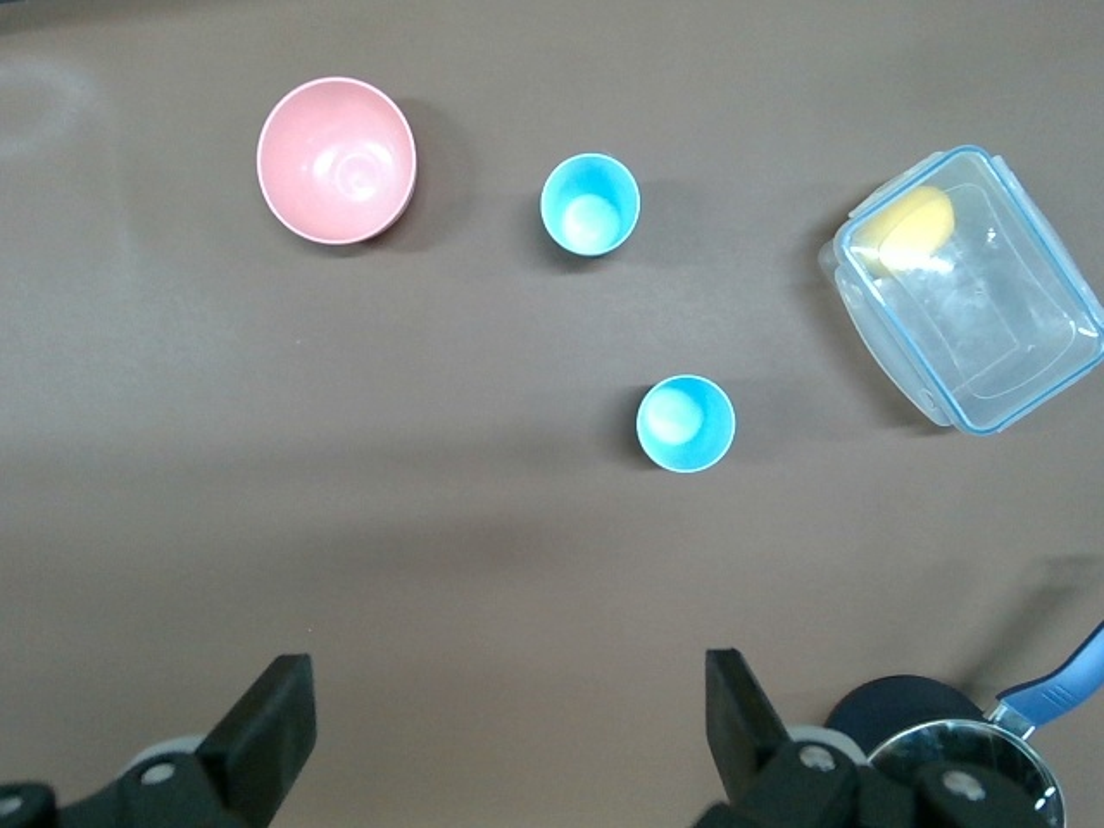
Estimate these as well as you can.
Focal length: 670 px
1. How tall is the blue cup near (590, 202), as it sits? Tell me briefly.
It's 5.4 centimeters tall.
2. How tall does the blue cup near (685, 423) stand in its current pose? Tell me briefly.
It stands 4.4 centimeters high.
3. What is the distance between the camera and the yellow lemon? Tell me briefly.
It's 53.0 centimeters away.
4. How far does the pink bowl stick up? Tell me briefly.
It's 4.5 centimeters tall.
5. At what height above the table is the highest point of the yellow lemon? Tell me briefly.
Its top is 5.5 centimeters up.
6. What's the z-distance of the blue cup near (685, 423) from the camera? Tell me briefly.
Maybe 59.7 centimeters.
